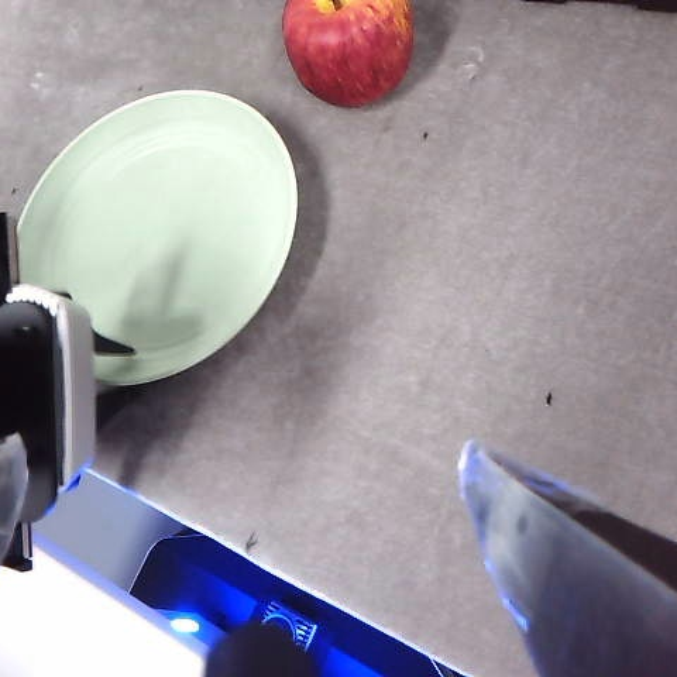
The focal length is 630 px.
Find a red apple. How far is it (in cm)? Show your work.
Pixel: (347, 45)
Opposite edges: (287, 53), (411, 53)
Apparent size = 411 - 287 = 124 px
Physical size: about 7.0 cm
Depth = focal length * physical size / apparent size = 630 * 7.0 / 124 = 35.6 cm
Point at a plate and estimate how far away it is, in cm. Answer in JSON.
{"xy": [167, 212], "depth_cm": 42.2}
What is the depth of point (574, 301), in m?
0.310
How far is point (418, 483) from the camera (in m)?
0.311
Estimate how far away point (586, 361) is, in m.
0.300
